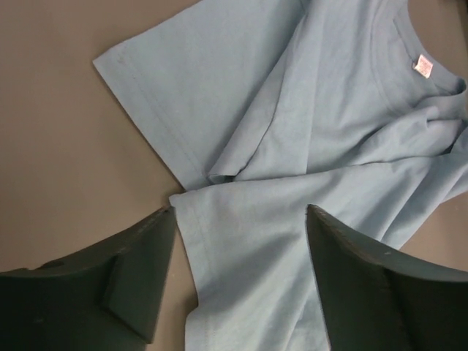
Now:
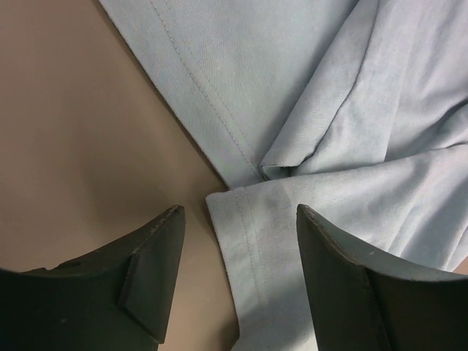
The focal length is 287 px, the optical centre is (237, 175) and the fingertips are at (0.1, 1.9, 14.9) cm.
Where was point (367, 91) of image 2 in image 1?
[283, 123]
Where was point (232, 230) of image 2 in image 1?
[189, 221]
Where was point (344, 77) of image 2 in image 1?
[265, 115]
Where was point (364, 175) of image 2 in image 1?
[286, 182]
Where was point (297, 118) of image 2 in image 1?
[233, 142]
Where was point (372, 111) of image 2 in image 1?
[289, 137]
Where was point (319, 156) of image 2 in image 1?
[250, 169]
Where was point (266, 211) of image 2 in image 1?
[212, 207]
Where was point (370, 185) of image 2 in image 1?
[291, 190]
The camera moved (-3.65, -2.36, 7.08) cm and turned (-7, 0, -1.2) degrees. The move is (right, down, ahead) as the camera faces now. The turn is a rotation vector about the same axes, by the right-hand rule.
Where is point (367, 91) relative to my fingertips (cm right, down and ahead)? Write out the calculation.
Same point in image 1: (283, 123)
Lens distortion: small
Without the rotation = (283, 123) rotated by (7, 0, 1.2) degrees = (286, 87)
Disparity in x = 286 - 367 = -81 px
Pixels from centre = 286 - 237 = 49 px
Depth = (focal length · move right - pixels from centre · move ahead) / disparity = (287 · (-3.65) - 49 · 7.08) / (-81) = (-1047.55 - 346.92) / (-81) = -1394.47 / (-81) = 17.2 cm
Right of the camera = (x - centre x) · depth / focal length = (367 - 237) · 17.2 / 287 = 7.8 cm
Down from the camera = (y - centre y) · depth / focal length = (91 - 175) · 17.2 / 287 = -5.0 cm
Offset = (right, down, depth) - fingertips = (7.8, -5.0, 17.2) - (0.1, 1.9, 14.9) = (7.7, -6.9, 2.3) cm
Between the fingers? no
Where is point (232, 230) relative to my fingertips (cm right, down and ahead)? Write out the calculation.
Same point in image 1: (189, 221)
Lens distortion: small
Without the rotation = (189, 221) rotated by (7, 0, 1.2) degrees = (189, 185)
Disparity in y = 185 - 230 = -45 px
Pixels from centre = 185 - 175 = 10 px
Depth = (focal length · move down - pixels from centre · move ahead) / disparity = (287 · (-2.36) - 10 · 7.08) / (-45) = (-677.32 - 70.8) / (-45) = -748.12 / (-45) = 16.6 cm
Right of the camera = (x - centre x) · depth / focal length = (232 - 237) · 16.6 / 287 = -0.3 cm
Down from the camera = (y - centre y) · depth / focal length = (230 - 175) · 16.6 / 287 = 3.2 cm
Offset = (right, down, depth) - fingertips = (-0.3, 3.2, 16.6) - (0.1, 1.9, 14.9) = (-0.4, 1.3, 1.7) cm
Between the fingers? no
